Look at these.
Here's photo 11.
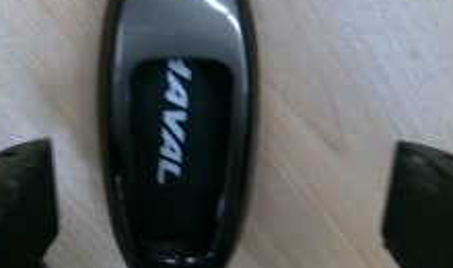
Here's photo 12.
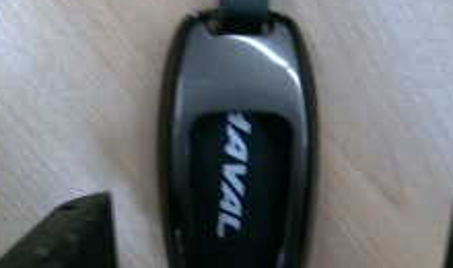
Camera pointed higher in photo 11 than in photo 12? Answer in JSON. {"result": "no"}
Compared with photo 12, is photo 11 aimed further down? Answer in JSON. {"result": "yes"}
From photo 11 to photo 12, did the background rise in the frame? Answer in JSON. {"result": "no"}
